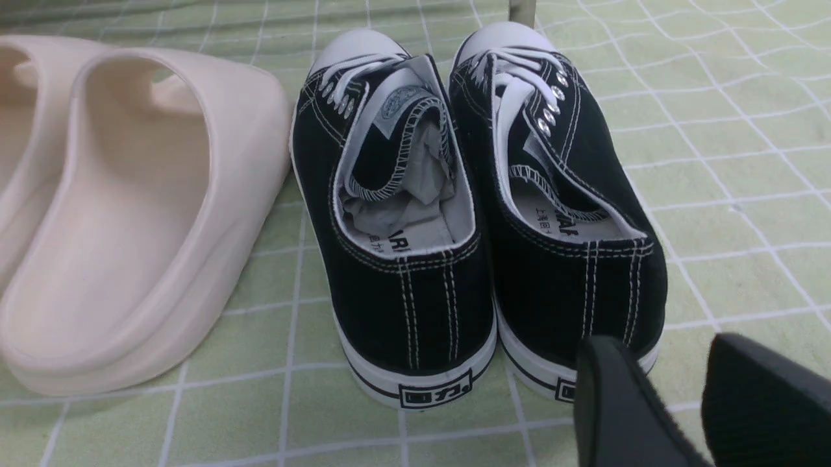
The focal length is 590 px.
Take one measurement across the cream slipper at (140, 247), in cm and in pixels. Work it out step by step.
Actual size ≈ 18.6 cm
Opposite edges: (92, 392), (205, 55)
Size in pixels = √((205 - 92)² + (392 - 55)²) = 355 px
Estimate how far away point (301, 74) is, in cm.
46.1
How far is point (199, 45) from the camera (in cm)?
52.2
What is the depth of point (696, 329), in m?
0.268
